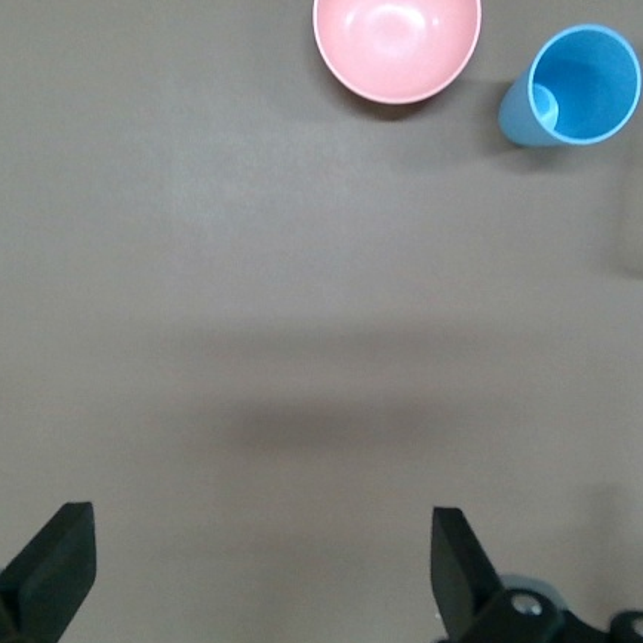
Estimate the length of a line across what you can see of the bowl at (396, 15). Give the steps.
True size ≈ 13.3 cm
Edge pixels: (314, 28), (479, 28)
Size in pixels = 479 - 314 = 165 px
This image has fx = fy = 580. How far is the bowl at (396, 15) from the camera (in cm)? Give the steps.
Distance from the camera = focal length × true size / size in pixels = 580 × 13.3 / 165 = 46.8 cm
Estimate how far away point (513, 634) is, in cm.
9.6
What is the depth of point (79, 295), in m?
0.539
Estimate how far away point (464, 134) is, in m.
0.521
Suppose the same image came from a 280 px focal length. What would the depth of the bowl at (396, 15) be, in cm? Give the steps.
Distance from the camera = focal length × true size / size in pixels = 280 × 13.3 / 165 = 22.6 cm
